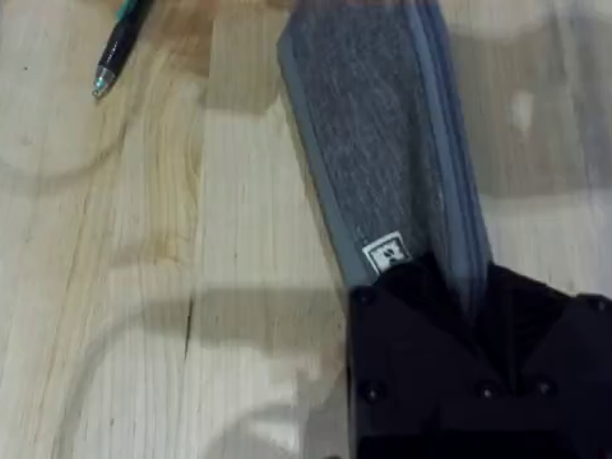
In camera coordinates, the small white tag at pixel (x=383, y=255) has a depth of 20.9 centimeters.
The distance from the spot at (x=37, y=41) to the small white tag at pixel (x=383, y=255) is 25.5 centimeters.
In this image, the depth of the spot at (x=37, y=41) is roughly 30.0 centimeters.
The image puts the spot at (x=3, y=26) at a depth of 30.4 centimeters.
